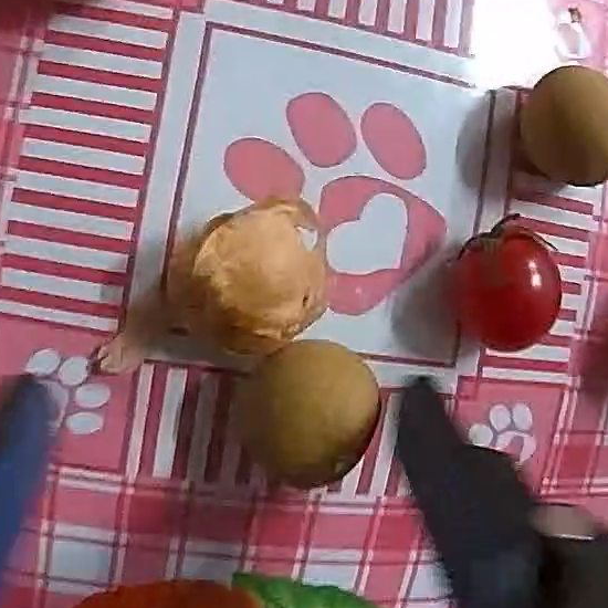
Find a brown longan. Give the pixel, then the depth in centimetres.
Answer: (310,413), 11.2 centimeters
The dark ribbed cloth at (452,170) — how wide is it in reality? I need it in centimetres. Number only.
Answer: Dark ribbed cloth not found
